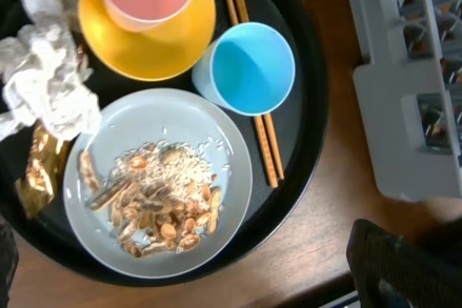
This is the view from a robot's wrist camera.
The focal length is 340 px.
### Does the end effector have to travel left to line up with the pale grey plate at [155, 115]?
Yes.

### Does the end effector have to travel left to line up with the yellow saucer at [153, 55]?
Yes.

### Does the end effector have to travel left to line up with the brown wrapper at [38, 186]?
Yes.

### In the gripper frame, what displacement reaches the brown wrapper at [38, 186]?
Left 5.1 inches, down 4.6 inches, forward 6.9 inches.

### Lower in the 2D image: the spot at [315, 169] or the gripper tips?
The gripper tips.

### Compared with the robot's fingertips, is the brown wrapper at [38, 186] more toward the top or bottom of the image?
Top.

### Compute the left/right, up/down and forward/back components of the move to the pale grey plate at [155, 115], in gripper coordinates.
Left 1.2 inches, down 3.0 inches, forward 9.6 inches.

